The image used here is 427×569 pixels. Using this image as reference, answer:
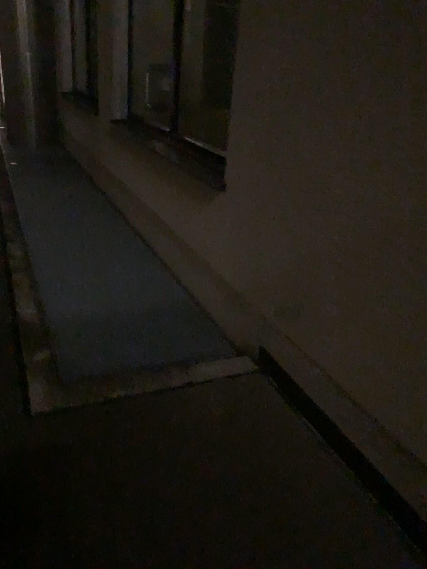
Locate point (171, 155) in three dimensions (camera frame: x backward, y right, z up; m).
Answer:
(-3.33, -0.29, 0.87)

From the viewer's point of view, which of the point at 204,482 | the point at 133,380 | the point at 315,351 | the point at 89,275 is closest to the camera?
the point at 204,482

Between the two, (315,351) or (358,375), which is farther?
(315,351)

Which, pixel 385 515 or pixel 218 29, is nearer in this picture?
pixel 385 515

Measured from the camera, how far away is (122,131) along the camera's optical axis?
4.42 m

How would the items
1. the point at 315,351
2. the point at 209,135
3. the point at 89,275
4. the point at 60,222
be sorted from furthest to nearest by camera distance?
the point at 60,222
the point at 209,135
the point at 89,275
the point at 315,351

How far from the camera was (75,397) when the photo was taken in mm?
2088

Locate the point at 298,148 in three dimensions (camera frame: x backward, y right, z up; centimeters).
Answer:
(-192, 35, 53)

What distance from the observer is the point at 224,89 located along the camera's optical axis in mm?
3621

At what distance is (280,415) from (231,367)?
0.41 meters

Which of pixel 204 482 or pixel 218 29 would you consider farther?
pixel 218 29

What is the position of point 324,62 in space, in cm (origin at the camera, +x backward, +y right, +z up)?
(-172, 41, 79)

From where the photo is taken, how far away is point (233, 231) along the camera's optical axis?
101 inches

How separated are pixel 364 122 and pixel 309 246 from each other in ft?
1.79

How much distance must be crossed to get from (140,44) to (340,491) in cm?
446

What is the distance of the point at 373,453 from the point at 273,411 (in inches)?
20.0

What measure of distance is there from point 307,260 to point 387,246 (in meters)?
0.46

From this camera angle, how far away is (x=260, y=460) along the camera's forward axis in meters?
1.85

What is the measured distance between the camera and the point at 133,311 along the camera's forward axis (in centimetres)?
285

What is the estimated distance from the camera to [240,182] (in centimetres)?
243

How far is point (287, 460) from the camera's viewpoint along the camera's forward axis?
1.85 metres

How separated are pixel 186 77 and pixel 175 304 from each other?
198 centimetres

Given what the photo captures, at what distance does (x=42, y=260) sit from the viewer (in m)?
3.46
